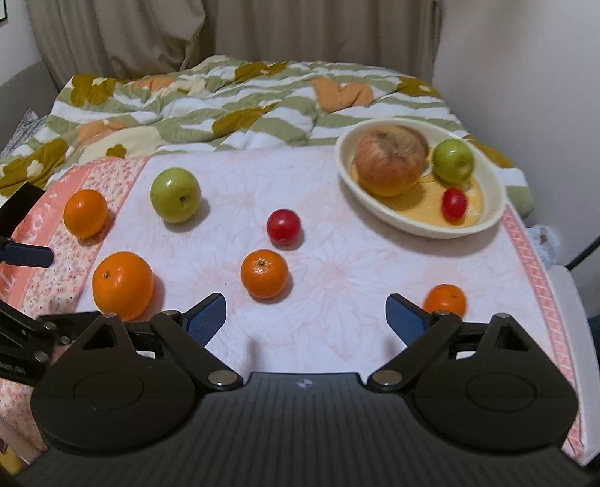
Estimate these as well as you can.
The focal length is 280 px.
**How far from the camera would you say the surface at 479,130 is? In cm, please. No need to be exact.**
The surface at 479,130 sits about 86 cm away.

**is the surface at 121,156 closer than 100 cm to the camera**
Yep

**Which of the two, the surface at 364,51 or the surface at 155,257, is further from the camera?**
The surface at 364,51.

